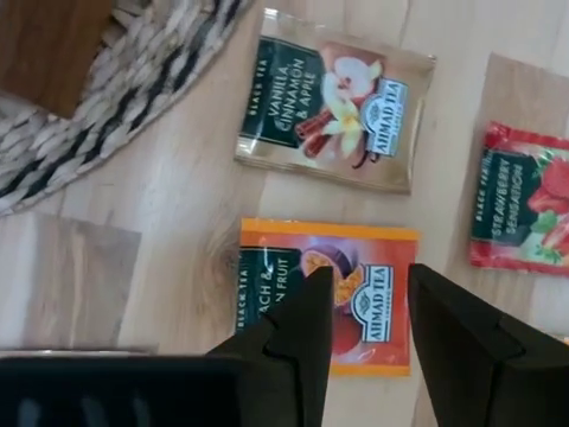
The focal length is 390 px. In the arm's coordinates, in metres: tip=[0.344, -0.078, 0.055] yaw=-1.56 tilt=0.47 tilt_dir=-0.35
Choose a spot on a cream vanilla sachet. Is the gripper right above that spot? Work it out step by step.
Cream vanilla sachet: pixel (334, 100)
Where the gripper would land: (339, 273)
Offset right in the picture: about -0.004 m
Offset up in the picture: about 0.073 m
Picture right, in the arm's axes = (cos(yaw), sin(yaw)) = (cos(-1.56), sin(-1.56)) = (0.011, -1.000)
Picture up, in the arm's axes = (-sin(yaw), cos(yaw)) = (1.000, 0.011)
Move = offset right * picture right + offset up * picture up = -0.004 * (0.011, -1.000) + 0.073 * (1.000, 0.011) = (0.073, 0.005) m
New position = tip + move = (0.344, -0.078) + (0.073, 0.005) = (0.417, -0.073) m
Distance to move = sqrt(0.073^2 + 0.005^2) = 0.073 m
Lined up (within 0.02 m)? 0.073 >= 0.02, so no
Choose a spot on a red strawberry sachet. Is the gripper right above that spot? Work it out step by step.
Red strawberry sachet: pixel (549, 202)
Where the gripper would land: (339, 273)
Offset right in the picture: about 0.098 m
Offset up in the picture: about 0.032 m
Picture right, in the arm's axes = (cos(yaw), sin(yaw)) = (cos(-1.56), sin(-1.56)) = (0.011, -1.000)
Picture up, in the arm's axes = (-sin(yaw), cos(yaw)) = (1.000, 0.011)
Move = offset right * picture right + offset up * picture up = 0.098 * (0.011, -1.000) + 0.032 * (1.000, 0.011) = (0.033, -0.098) m
New position = tip + move = (0.344, -0.078) + (0.033, -0.098) = (0.377, -0.176) m
Distance to move = sqrt(0.033^2 + (-0.098)^2) = 0.103 m
Lined up (within 0.02 m)? 0.103 >= 0.02, so no
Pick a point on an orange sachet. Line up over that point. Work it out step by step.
Orange sachet: pixel (375, 304)
Where the gripper would land: (339, 273)
Offset right in the picture: about 0.016 m
Offset up in the picture: about -0.014 m
Picture right, in the arm's axes = (cos(yaw), sin(yaw)) = (cos(-1.56), sin(-1.56)) = (0.011, -1.000)
Picture up, in the arm's axes = (-sin(yaw), cos(yaw)) = (1.000, 0.011)
Move = offset right * picture right + offset up * picture up = 0.016 * (0.011, -1.000) + (-0.014) * (1.000, 0.011) = (-0.014, -0.016) m
New position = tip + move = (0.344, -0.078) + (-0.014, -0.016) = (0.330, -0.094) m
Distance to move = sqrt((-0.014)^2 + (-0.016)^2) = 0.021 m
Already lined up (within 0.02 m)? 0.021 >= 0.02, so no
